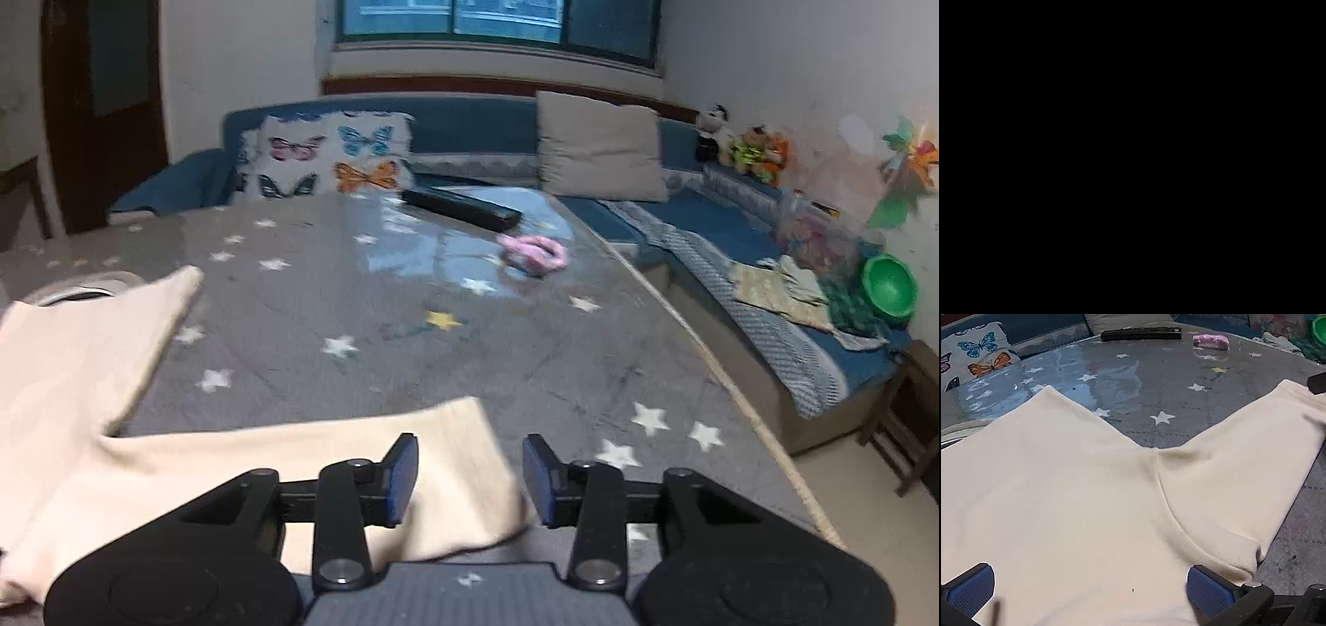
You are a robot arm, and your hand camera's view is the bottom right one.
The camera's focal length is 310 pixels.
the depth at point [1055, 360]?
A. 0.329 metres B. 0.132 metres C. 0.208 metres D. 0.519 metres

D

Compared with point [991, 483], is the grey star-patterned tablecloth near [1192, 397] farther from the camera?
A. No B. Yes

B

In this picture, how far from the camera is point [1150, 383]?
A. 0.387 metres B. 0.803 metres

A

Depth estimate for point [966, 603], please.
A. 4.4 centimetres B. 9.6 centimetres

B

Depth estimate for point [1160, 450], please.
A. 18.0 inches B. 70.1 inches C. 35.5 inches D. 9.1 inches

D

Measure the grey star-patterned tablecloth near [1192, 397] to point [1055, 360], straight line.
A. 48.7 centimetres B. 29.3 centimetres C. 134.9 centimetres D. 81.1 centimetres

B

